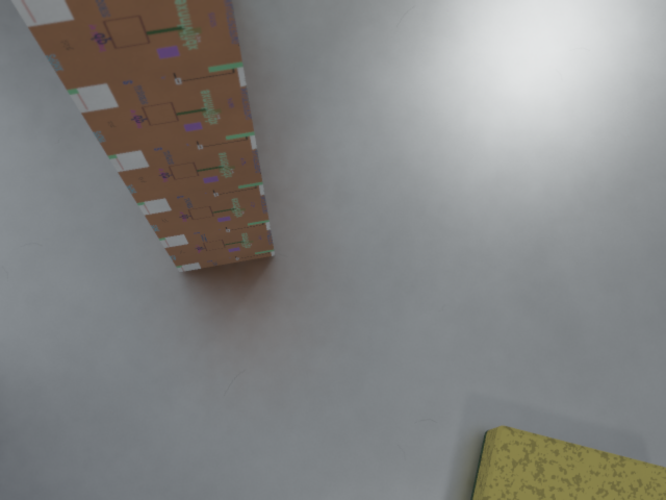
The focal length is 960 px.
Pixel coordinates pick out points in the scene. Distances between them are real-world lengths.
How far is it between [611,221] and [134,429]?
280mm

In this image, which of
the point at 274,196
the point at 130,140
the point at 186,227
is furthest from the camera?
the point at 274,196

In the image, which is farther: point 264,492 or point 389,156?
point 389,156

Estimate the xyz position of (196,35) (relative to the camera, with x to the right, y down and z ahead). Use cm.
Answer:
(-3.8, -5.9, 26.3)

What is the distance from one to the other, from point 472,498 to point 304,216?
0.173 m

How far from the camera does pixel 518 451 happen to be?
458 millimetres

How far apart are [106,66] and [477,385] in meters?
0.298

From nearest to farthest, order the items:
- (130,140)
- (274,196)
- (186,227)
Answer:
(130,140) < (186,227) < (274,196)

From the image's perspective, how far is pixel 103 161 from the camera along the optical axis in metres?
0.530

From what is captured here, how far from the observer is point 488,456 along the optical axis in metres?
0.467

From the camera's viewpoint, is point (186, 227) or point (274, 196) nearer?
point (186, 227)

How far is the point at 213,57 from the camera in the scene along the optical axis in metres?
0.278

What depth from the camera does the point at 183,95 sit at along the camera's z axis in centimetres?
29.9

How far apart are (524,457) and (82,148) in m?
0.288

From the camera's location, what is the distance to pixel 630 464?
1.500ft

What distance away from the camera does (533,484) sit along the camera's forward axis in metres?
0.454

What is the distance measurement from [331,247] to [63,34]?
0.285m

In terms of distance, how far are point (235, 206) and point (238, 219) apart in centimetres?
2.0

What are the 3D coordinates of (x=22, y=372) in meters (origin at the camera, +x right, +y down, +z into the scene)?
(-0.163, 0.064, 0.501)

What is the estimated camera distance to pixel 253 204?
0.422 meters

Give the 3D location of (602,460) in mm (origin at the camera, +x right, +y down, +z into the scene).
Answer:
(128, 101, 457)

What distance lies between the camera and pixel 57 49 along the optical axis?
0.257 metres
